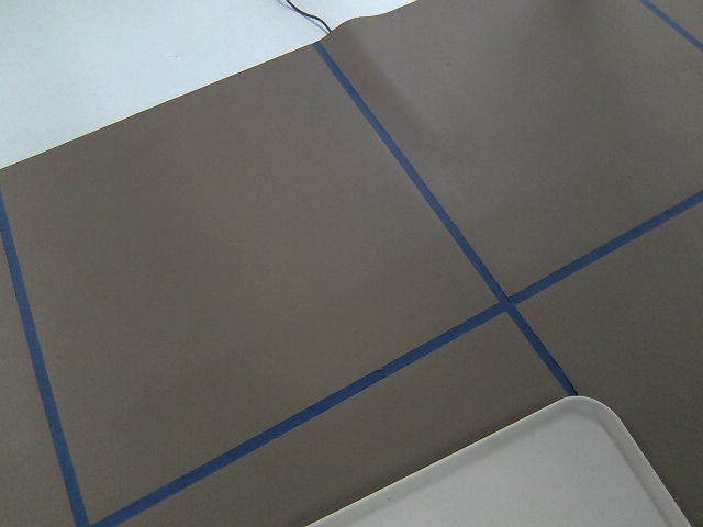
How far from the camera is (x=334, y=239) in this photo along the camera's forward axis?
1.666 ft

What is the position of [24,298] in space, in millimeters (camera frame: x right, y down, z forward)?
(-315, 30, 491)

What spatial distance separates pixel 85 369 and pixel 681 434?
1.682ft

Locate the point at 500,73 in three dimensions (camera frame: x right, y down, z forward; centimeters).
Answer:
(17.3, -22.7, 59.7)

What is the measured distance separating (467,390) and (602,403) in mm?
112

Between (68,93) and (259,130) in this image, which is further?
(68,93)

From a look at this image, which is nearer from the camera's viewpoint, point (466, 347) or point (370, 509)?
point (370, 509)

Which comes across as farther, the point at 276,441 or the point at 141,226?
the point at 141,226

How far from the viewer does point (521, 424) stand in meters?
0.42

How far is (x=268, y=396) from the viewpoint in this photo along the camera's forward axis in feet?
1.45

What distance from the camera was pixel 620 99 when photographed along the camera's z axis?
0.57 meters

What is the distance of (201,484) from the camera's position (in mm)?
412

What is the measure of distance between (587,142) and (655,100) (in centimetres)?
10.5

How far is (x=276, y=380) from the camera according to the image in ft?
1.47

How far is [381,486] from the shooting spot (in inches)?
16.01

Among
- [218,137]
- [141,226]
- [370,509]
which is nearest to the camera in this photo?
[370,509]

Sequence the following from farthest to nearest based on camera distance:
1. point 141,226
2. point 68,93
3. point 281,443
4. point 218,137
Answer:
point 68,93
point 218,137
point 141,226
point 281,443

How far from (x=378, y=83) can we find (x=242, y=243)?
0.25 meters

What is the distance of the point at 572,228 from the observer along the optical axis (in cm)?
50.3

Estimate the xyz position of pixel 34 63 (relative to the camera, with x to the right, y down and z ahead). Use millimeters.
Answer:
(-489, -314, 783)

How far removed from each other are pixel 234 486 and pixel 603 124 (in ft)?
1.70

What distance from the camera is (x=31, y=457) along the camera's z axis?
42.5 cm

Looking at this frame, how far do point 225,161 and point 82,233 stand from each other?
0.16m
